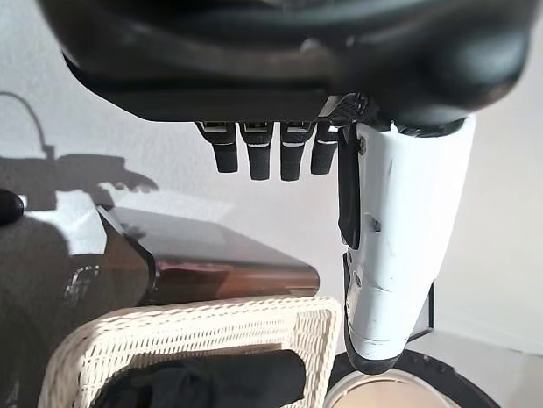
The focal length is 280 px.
- depth of the dark folded cloth at column 210, row 381: 283 mm
- the surface at column 418, row 337 observed depth: 1421 mm
- depth of the surface at column 37, row 186: 489 mm
- the surface at column 497, row 130 z-depth: 1218 mm
- closer: the surface at column 78, row 256 or the surface at column 532, row 325: The surface at column 78, row 256
- range to the surface at column 95, row 254: 544 mm
